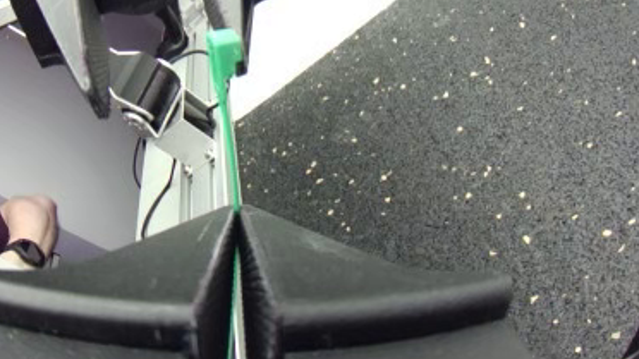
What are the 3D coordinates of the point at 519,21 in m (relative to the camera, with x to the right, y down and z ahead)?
(0.192, -0.133, 0.307)

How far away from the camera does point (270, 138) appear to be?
1.487ft

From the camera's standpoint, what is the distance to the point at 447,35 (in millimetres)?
355

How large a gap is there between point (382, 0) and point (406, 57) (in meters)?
0.13

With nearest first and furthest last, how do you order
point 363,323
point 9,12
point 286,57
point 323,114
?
point 363,323 < point 9,12 < point 323,114 < point 286,57

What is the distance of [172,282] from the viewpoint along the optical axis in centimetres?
5.0

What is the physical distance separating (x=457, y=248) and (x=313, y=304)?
0.25 metres

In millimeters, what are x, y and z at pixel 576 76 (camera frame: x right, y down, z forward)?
(209, -68, 255)

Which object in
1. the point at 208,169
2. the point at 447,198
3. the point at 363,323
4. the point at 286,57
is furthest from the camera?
the point at 286,57

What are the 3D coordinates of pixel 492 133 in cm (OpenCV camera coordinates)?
(13.8, -3.1, 28.9)

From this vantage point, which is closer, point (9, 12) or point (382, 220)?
point (9, 12)

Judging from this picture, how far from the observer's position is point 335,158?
0.38 m

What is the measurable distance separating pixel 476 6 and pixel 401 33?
91 mm

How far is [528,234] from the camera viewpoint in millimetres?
240

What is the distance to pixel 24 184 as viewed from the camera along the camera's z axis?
1218 millimetres

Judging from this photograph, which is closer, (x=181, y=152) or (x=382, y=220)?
(x=382, y=220)

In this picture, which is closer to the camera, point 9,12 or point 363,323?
point 363,323

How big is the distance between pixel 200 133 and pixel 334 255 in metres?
0.42

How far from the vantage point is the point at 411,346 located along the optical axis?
4.4 centimetres

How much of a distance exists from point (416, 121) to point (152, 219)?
415 mm

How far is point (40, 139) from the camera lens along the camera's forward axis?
4.496 ft

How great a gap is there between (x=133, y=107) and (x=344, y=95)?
23.8cm

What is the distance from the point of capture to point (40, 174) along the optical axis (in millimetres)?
1307
